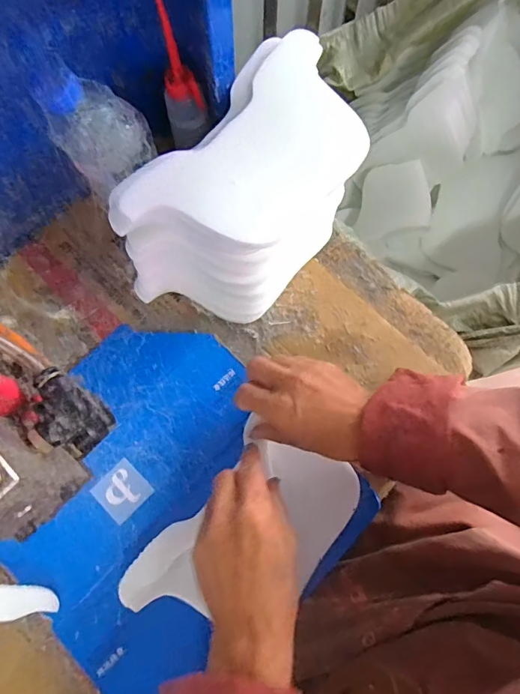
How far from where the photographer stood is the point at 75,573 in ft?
1.365

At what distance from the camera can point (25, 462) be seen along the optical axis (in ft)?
0.521

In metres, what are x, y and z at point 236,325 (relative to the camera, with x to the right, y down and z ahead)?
(-0.026, -0.024, 0.493)

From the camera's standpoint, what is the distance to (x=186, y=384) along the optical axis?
46.5 cm

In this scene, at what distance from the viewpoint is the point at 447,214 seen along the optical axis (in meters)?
0.771

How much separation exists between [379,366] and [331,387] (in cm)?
13.3

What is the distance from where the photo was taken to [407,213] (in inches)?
29.90

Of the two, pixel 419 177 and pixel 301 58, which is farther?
pixel 419 177

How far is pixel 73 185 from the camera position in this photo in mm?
491

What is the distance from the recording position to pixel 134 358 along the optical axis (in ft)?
1.561

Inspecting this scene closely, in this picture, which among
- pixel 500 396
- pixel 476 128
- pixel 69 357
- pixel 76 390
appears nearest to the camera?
pixel 76 390

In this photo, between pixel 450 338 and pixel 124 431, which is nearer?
pixel 124 431

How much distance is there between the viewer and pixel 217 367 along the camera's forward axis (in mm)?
472

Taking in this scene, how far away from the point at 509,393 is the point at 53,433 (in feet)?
1.050

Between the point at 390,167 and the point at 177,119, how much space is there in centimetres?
42.2

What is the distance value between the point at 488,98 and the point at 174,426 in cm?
69.5

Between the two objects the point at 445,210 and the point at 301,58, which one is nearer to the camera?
the point at 301,58

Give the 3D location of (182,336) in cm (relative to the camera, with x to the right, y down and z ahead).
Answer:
(-8.5, -1.1, 48.2)

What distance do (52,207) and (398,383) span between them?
16.45 inches

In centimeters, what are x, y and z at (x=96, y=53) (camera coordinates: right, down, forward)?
(-15.7, -28.2, 42.5)

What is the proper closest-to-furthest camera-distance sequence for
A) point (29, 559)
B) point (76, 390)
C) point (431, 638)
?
point (76, 390) → point (431, 638) → point (29, 559)

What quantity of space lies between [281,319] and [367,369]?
10.9 centimetres

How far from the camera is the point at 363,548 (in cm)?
47.6
